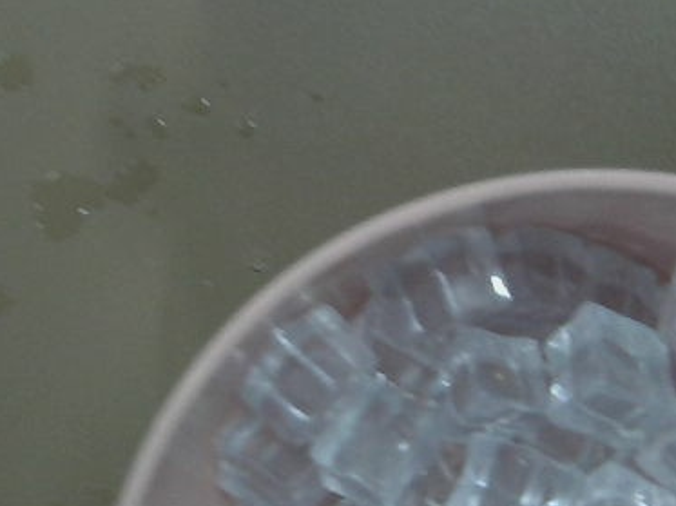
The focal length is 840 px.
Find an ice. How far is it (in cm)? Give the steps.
Position in the image: (611, 389)
Opposite edges: (587, 433), (634, 321)
Size in pixels = √((634 - 587)² + (433 - 321)²) = 121 px
True size ≈ 2.8 cm
Distance = focal length · true size / size in pixels = 840 · 2.8 / 121 = 19.4 cm
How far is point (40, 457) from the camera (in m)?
0.270
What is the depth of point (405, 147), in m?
0.260
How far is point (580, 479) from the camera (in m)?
0.195
